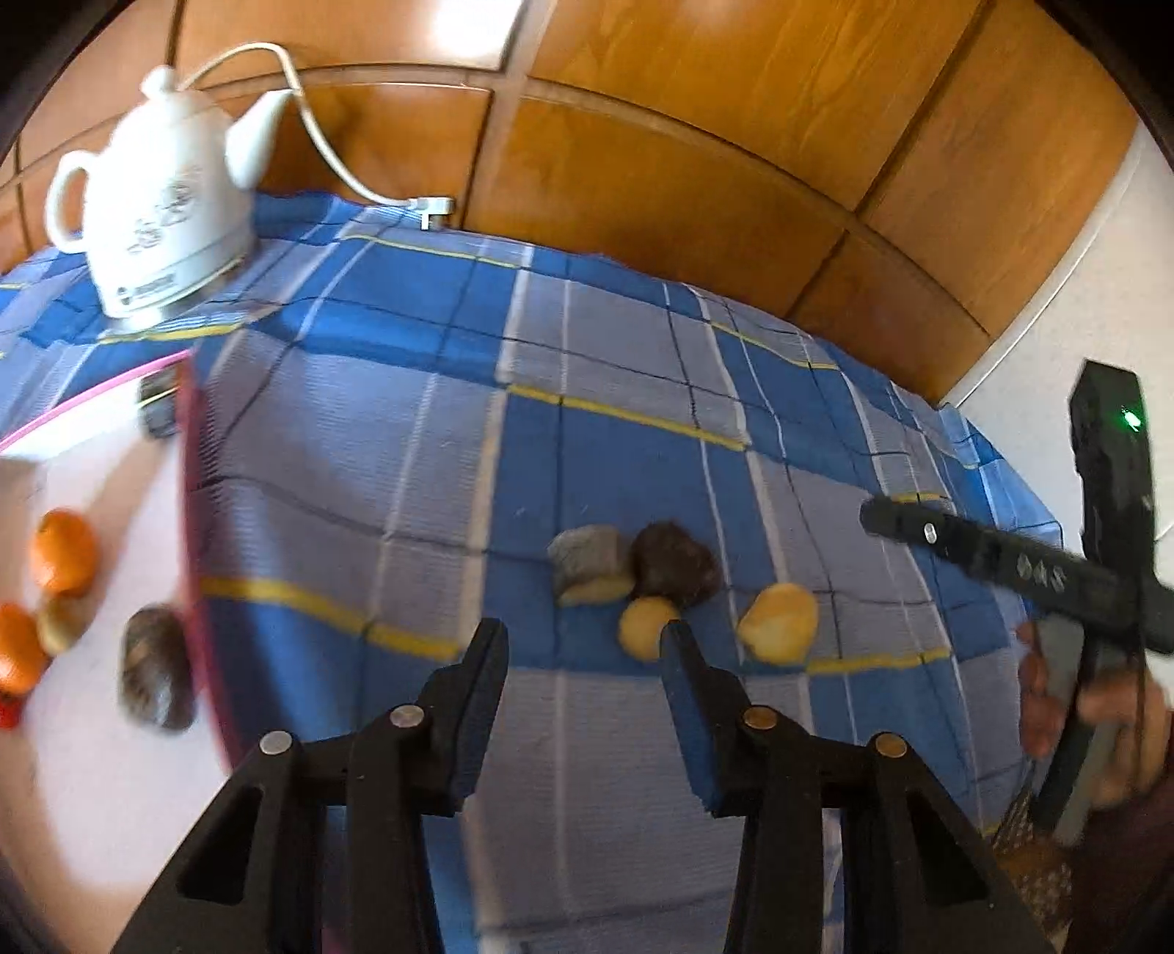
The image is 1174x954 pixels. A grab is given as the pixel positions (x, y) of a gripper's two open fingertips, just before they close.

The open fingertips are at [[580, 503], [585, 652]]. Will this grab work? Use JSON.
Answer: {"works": true}

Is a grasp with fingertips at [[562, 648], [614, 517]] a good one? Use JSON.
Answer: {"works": true}

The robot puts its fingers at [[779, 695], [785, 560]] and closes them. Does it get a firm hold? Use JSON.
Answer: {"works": true}

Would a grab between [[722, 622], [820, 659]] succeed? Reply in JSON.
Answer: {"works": true}

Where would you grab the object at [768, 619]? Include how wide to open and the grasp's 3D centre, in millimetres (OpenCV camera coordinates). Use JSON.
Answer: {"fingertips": [[711, 623], [828, 621]], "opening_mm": 85, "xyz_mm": [101, 58, 216]}

